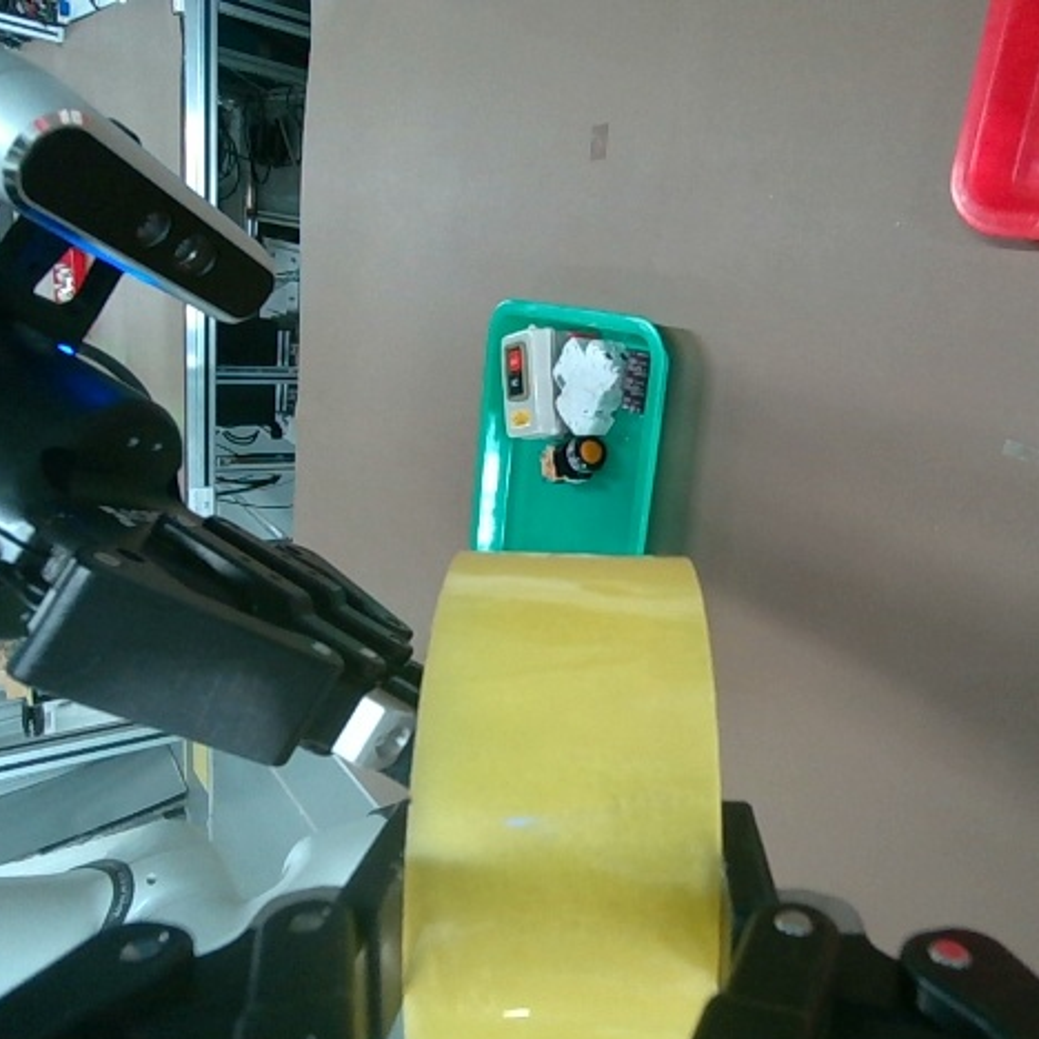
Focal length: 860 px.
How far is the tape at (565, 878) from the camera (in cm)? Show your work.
Actual span ≈ 4.8 cm
Opposite edges: (411, 809), (718, 809)
Span in the image = 718 − 411 = 307 px
Distance = focal length × actual span / span in the image = 860 × 4.8 / 307 = 13.4 cm
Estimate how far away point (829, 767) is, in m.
0.645
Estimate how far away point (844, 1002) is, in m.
0.105
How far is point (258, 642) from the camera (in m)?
0.219
